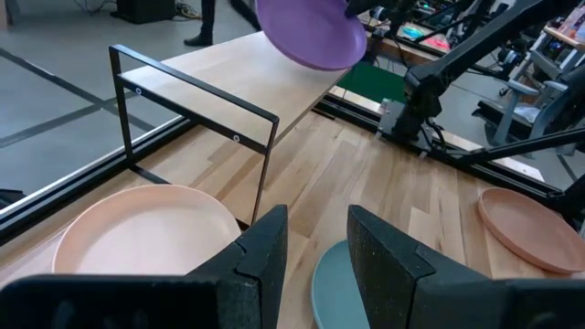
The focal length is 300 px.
- Depth reading at the spot at pixel x=290, y=136? A rough figure will do.
- 603 mm
- Find the depth of the spot at pixel x=514, y=38. A rough figure will do.
- 554 mm
- checking depth order, the spot at pixel x=466, y=114 or the spot at pixel x=33, y=140 nearer the camera?
- the spot at pixel x=33, y=140
- What's the camera depth reading for the spot at pixel x=409, y=24? A rough figure will do.
- 1910 mm
- How far does the spot at pixel x=406, y=154 lie from the point of view of this shot? A rough figure will do.
- 659 mm
- How far away does the spot at pixel x=176, y=200 sit from the point where this was shot? A rough figure will do.
- 394 mm
- For the log: distance between the spot at pixel x=406, y=154 and the spot at pixel x=176, y=200? A rough figure will do.
- 490 mm
- what's the real distance the spot at pixel x=290, y=136 to the spot at pixel x=409, y=24
A rough figure will do.
- 1739 mm
